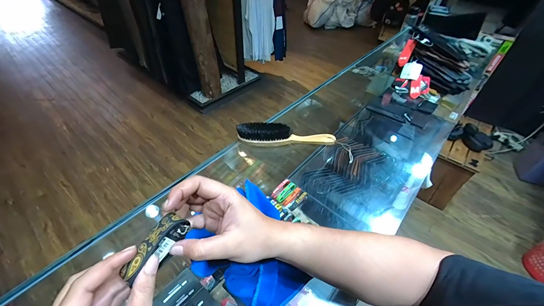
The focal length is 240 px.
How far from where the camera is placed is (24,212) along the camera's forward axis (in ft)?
5.96

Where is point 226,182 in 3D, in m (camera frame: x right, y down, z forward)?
(-0.166, 0.107, 0.878)

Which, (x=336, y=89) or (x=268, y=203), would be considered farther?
(x=336, y=89)

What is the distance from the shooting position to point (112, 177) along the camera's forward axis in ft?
6.92

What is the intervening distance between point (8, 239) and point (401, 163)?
2763 mm

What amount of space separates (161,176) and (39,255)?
2.980 ft

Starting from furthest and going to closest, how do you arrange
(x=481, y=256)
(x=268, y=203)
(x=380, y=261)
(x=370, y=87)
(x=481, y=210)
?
(x=481, y=210) > (x=481, y=256) > (x=370, y=87) > (x=268, y=203) > (x=380, y=261)

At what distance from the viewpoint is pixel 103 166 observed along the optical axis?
2.21 meters

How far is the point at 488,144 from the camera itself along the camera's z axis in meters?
1.75

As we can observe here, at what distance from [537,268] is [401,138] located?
4.119ft

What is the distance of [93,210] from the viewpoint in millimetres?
1873

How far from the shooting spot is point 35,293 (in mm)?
1363

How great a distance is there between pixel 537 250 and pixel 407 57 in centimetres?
179.6

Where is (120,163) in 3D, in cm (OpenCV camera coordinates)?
(-141.3, 10.2, 223.6)

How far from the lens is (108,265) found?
0.760 feet

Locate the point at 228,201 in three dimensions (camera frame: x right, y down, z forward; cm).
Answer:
(-5.4, 6.0, 29.8)

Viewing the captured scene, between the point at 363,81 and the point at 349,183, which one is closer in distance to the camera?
the point at 349,183

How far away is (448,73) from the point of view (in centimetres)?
79.5

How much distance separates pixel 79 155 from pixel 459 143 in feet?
10.77

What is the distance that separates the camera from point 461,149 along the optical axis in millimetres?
1731

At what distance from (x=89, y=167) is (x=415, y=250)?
2.62 metres

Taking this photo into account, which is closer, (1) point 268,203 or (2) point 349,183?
(1) point 268,203

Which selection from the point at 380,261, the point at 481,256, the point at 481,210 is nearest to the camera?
the point at 380,261
